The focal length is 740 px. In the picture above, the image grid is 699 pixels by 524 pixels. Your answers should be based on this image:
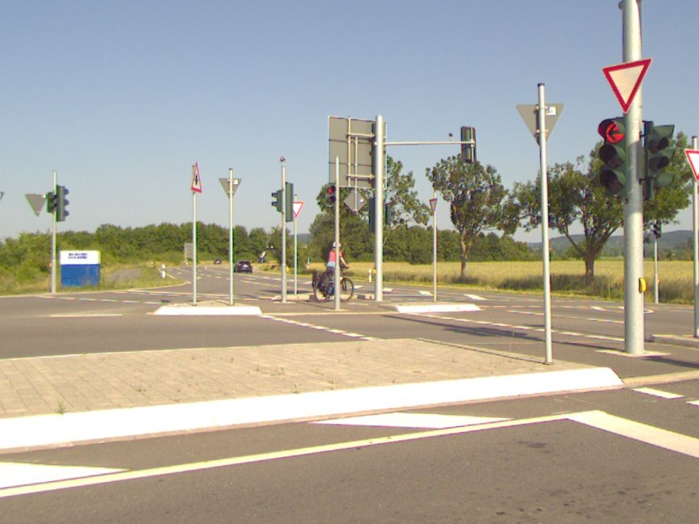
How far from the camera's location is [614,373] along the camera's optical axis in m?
8.45

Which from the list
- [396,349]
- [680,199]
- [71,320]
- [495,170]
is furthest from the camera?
[495,170]

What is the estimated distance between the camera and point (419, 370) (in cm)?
784

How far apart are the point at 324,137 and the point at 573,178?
27.1 metres

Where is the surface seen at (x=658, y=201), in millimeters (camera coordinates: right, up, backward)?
(17140, 3247, -40785)

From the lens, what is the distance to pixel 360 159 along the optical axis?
1003 inches

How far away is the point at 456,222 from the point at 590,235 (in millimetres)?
14837

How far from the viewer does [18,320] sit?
1312cm

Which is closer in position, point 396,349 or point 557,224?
point 396,349

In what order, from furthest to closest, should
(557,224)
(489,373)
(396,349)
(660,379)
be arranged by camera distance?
1. (557,224)
2. (396,349)
3. (660,379)
4. (489,373)

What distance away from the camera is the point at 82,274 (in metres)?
29.2

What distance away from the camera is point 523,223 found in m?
50.7

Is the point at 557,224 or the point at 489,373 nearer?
the point at 489,373

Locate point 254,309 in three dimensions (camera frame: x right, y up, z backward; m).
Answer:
(-2.23, -1.06, -17.53)

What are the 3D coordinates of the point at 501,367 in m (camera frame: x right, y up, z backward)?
(1.64, -1.10, -8.04)

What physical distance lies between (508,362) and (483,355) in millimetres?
645

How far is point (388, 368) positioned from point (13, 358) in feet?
13.2

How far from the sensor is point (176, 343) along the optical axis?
10014mm

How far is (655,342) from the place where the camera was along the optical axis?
38.4 ft

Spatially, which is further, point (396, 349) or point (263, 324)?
point (263, 324)

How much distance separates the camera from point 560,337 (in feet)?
40.1

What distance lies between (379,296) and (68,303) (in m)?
9.81

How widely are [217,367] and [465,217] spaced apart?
5220 centimetres
